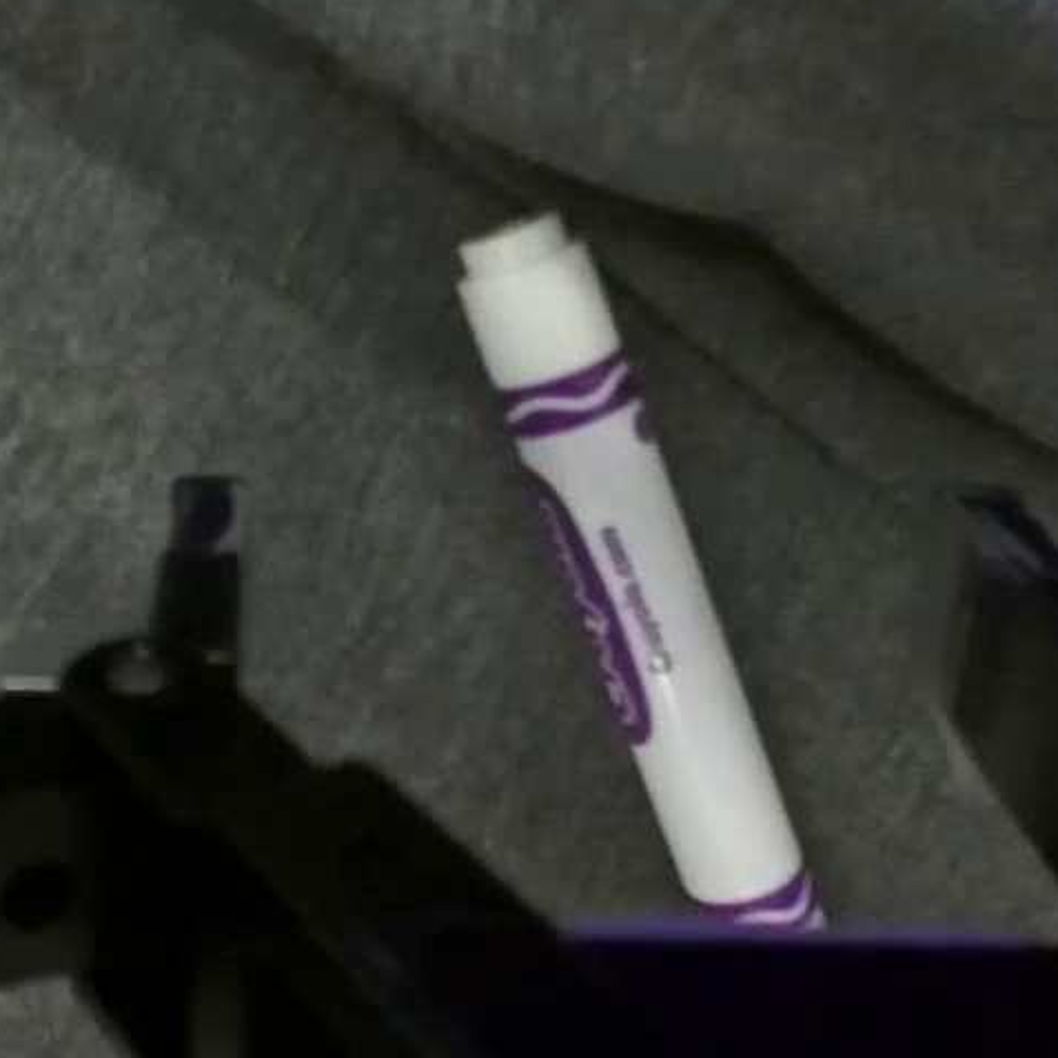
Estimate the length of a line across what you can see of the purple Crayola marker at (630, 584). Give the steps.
Physical span ≈ 1.4 cm
Edges: (580, 603), (697, 561)
Span in pixels = √((697 - 580)² + (603 - 561)²) = 124 px
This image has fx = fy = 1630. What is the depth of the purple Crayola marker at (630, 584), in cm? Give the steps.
Distance from the camera = focal length · physical span / span in pixels = 1630 · 1.4 / 124 = 18.4 cm
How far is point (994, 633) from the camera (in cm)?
15.1
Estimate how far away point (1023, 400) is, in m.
0.176
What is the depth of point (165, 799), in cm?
10.3
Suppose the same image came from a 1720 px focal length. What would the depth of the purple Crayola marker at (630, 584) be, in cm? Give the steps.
Distance from the camera = focal length · physical span / span in pixels = 1720 · 1.4 / 124 = 19.4 cm
